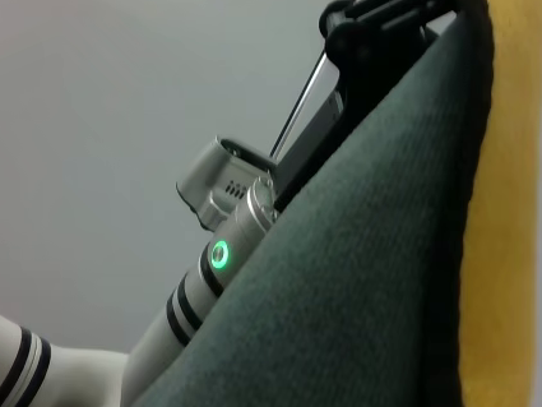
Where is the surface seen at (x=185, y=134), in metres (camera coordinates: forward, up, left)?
(0.703, 0.062, 0.076)

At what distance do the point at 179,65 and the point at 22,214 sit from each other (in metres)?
0.195

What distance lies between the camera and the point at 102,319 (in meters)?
0.640

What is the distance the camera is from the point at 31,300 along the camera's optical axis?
62.4cm

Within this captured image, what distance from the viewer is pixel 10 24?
0.670m

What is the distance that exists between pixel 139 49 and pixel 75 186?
0.140 meters

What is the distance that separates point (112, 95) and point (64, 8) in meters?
0.084

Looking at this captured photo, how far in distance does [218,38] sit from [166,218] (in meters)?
0.182

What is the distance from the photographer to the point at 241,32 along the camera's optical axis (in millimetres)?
748

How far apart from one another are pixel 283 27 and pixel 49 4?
217 millimetres

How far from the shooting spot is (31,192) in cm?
64.3

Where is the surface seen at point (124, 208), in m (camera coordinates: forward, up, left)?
(0.667, -0.005, 0.124)

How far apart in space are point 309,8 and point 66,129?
0.274m

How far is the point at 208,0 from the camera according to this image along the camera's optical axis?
0.743 m

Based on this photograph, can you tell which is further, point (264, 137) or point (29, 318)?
point (264, 137)

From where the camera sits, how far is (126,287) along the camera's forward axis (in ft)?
2.140

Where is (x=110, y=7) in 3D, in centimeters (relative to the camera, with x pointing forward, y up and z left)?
(70.5, 17.2, 14.1)

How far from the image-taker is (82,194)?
65.7cm

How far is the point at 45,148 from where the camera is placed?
65.6 cm
